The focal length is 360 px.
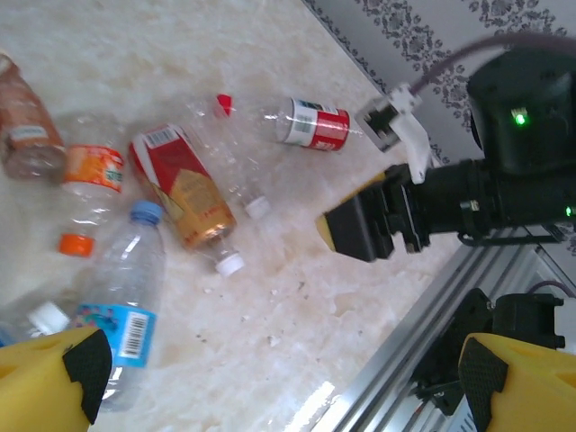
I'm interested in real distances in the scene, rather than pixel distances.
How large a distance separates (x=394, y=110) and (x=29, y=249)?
1.216 ft

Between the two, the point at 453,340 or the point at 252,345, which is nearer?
the point at 252,345

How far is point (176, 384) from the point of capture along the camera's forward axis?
360mm

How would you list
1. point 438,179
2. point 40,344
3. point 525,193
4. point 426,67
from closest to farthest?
point 40,344
point 525,193
point 438,179
point 426,67

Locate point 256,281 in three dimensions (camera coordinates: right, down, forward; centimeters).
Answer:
(-3.1, 7.6, 43.5)

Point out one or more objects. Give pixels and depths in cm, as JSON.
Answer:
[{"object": "red-and-white labelled bottle", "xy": [315, 124], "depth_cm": 49.4}]

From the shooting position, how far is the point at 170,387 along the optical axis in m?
0.357

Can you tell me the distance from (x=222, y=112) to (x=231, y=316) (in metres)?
0.263

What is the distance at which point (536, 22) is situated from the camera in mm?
521

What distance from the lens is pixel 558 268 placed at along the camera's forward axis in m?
0.671

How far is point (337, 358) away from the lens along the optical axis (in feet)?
1.431

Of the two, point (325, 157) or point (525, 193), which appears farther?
point (325, 157)

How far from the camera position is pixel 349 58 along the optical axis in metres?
0.679

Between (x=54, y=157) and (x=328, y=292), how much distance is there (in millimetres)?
352

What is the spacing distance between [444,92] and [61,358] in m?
0.737

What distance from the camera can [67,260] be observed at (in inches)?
14.35

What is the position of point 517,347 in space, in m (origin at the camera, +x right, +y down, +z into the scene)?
(0.055, 0.030, 0.081)

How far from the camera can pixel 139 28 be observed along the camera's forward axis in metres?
0.515
